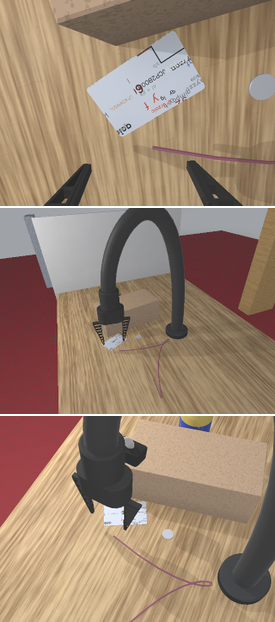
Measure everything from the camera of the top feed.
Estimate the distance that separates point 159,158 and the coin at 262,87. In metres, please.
Around 0.108 m.
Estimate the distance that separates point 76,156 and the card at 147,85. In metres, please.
Around 0.096 m.
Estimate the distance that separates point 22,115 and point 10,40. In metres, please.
Around 0.063 m.
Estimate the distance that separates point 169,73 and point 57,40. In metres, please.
Around 0.093 m.
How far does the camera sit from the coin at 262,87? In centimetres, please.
Around 13.8 cm.
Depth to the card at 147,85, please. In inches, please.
Around 5.6 in.
